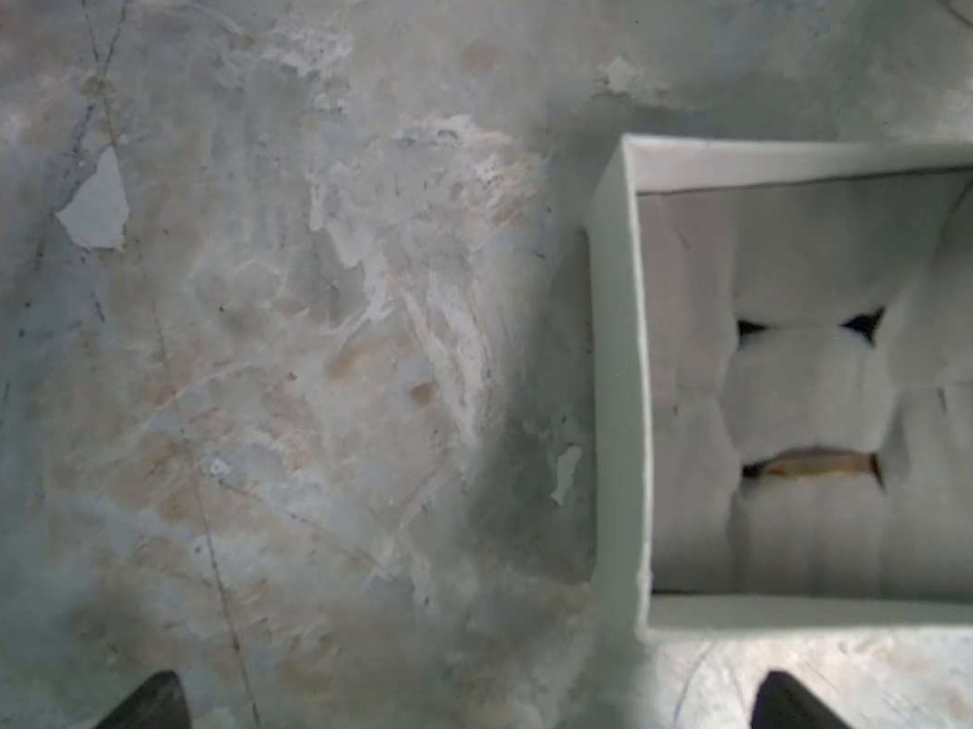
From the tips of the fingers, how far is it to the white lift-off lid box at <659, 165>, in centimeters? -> 8.6 centimeters.
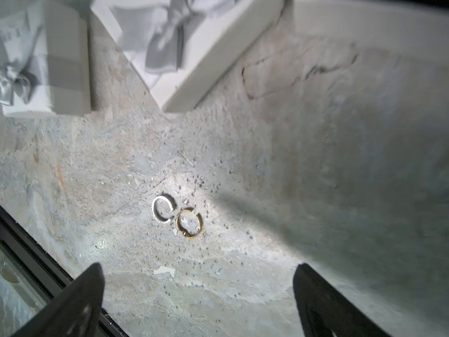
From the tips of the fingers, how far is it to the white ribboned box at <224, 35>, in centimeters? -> 10.1 centimeters.
